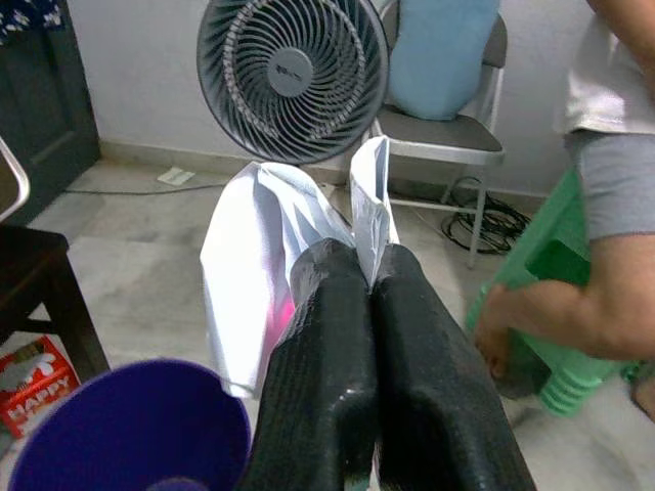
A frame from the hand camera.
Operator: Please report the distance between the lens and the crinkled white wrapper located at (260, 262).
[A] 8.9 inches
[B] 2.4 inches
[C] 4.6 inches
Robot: [C] 4.6 inches
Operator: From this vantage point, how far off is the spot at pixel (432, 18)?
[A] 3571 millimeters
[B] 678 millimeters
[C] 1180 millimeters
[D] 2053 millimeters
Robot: [C] 1180 millimeters
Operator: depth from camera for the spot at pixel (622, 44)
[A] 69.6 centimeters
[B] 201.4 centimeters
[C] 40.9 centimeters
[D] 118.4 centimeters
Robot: [A] 69.6 centimeters
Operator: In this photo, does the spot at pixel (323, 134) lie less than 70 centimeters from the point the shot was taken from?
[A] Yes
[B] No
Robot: [A] Yes
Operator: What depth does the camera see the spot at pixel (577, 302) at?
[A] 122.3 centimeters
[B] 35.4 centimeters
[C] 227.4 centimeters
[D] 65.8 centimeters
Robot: [D] 65.8 centimeters
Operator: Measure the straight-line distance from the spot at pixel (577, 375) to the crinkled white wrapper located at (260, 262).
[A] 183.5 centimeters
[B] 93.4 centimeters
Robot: [B] 93.4 centimeters
